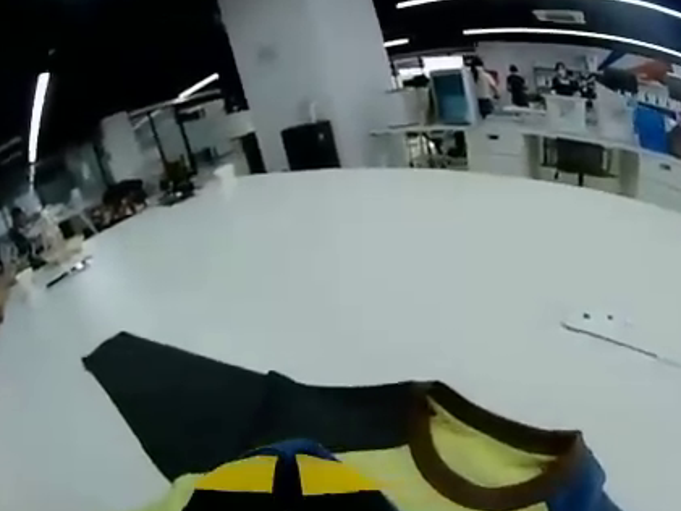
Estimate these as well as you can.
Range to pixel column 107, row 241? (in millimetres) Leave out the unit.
1047
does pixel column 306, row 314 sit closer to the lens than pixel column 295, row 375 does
no
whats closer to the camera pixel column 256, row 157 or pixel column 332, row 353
pixel column 332, row 353
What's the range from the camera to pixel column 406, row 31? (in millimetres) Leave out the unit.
5328
